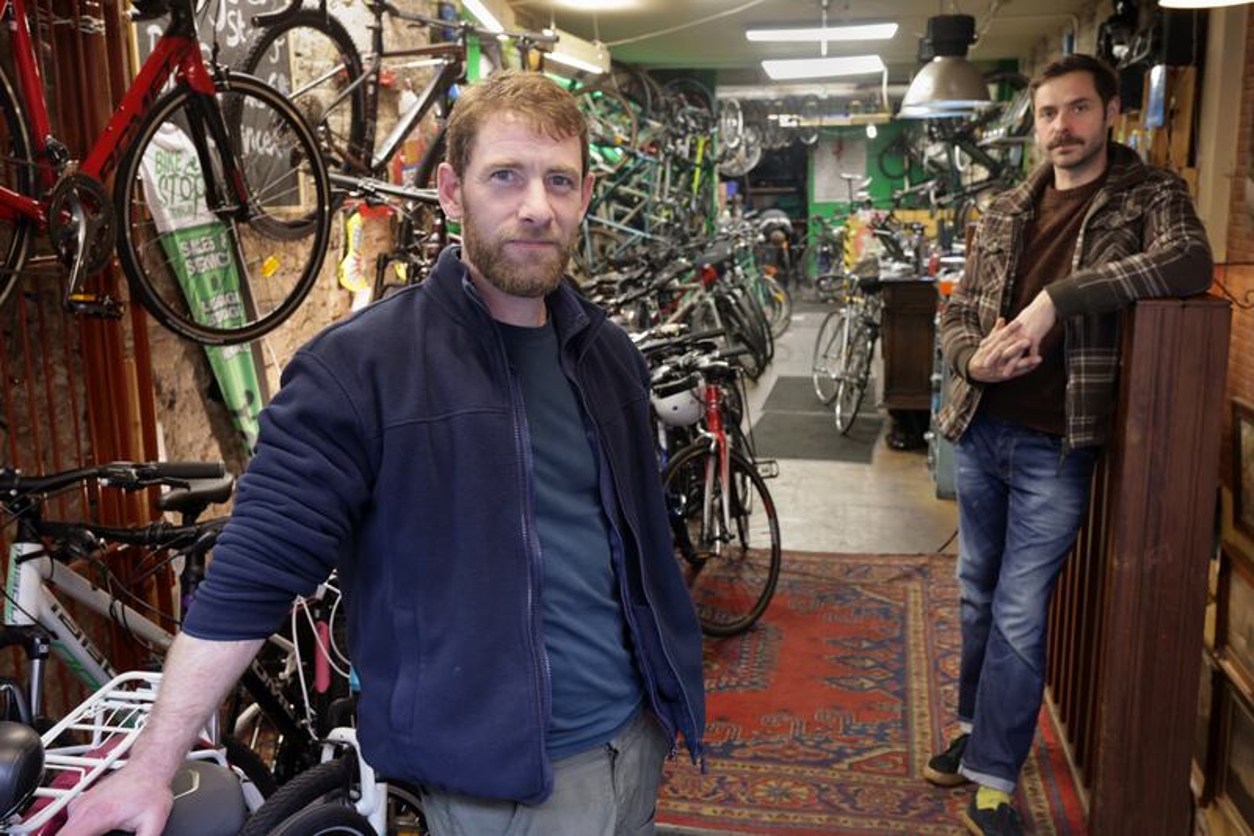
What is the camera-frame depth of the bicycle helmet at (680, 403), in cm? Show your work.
Edge pixels: (651, 403), (702, 403)
True span across the view ≈ 18.0 cm
Span in pixels = 702 - 651 = 51 px
Focal length ≈ 1140 px
Depth = focal length * true span / span in pixels = 1140 * 18.0 / 51 = 402.4 cm
